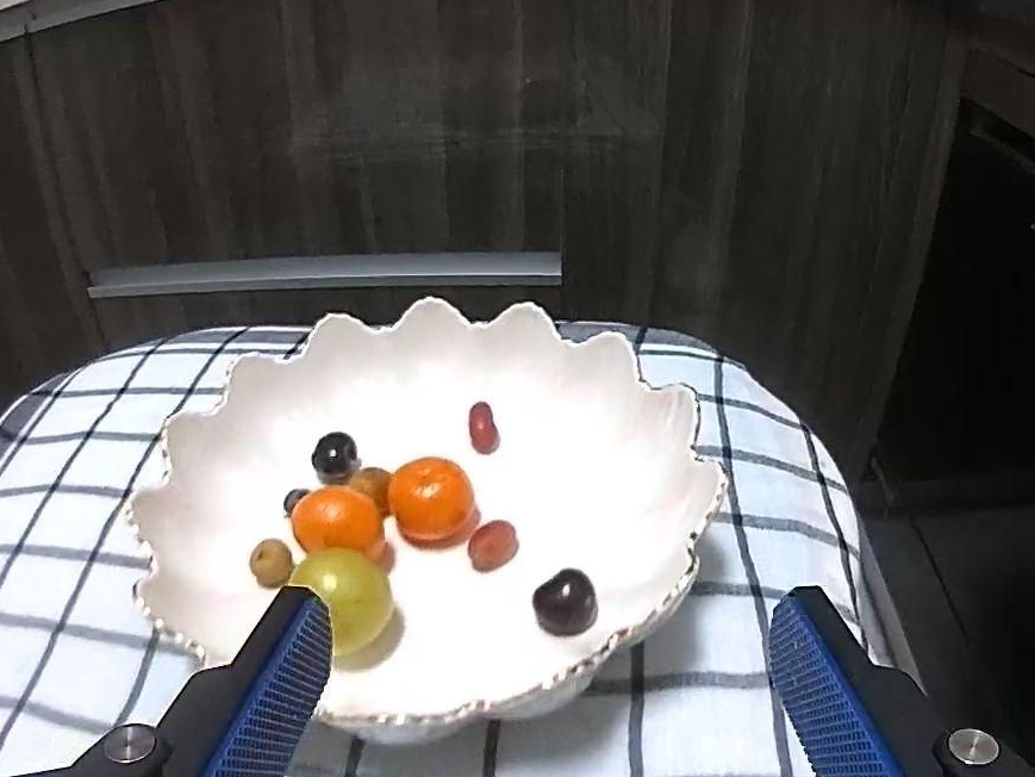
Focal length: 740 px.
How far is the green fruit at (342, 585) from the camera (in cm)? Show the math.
True size ~ 4.5 cm
Edges: (321, 551), (375, 638)
Size in pixels = sqrt((375 - 321)**2 + (638 - 551)**2) = 102 px
Depth = focal length * true size / size in pixels = 740 * 4.5 / 102 = 32.6 cm
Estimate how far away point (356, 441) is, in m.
0.420
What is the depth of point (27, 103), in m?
0.635
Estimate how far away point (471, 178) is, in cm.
72.4
